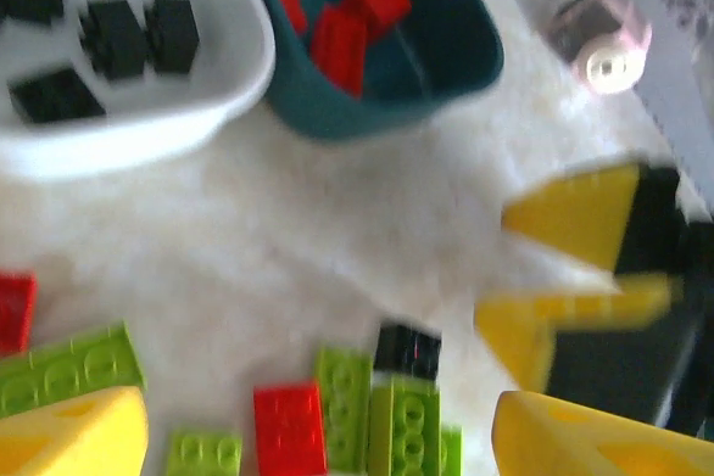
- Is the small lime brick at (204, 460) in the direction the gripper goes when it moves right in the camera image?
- No
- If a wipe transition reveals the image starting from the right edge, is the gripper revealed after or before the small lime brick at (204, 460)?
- Before
